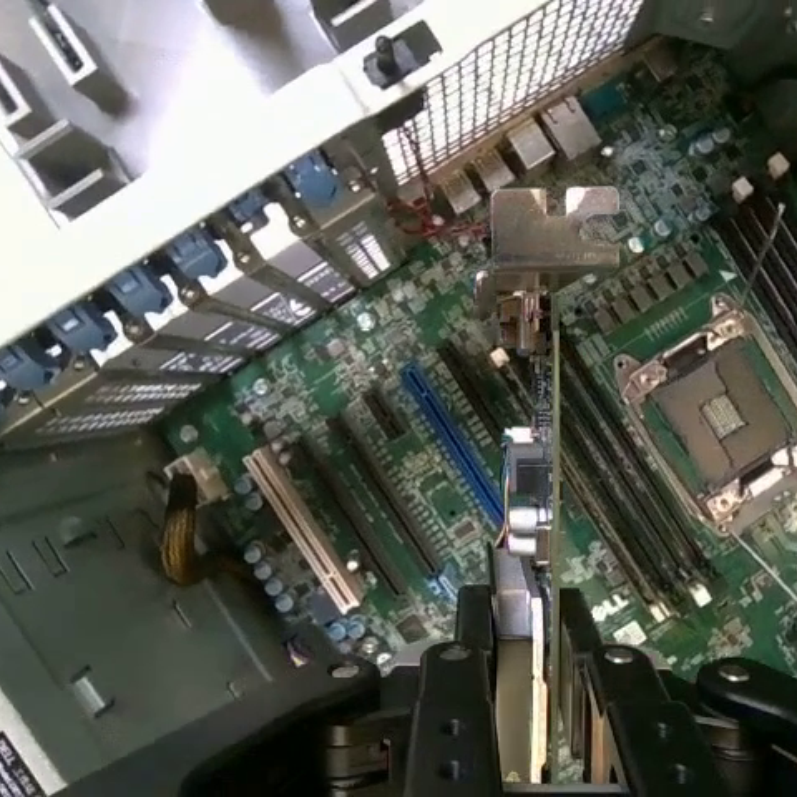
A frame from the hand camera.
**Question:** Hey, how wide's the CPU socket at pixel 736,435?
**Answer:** The real-world width of the CPU socket at pixel 736,435 is close to 7.5 centimeters.

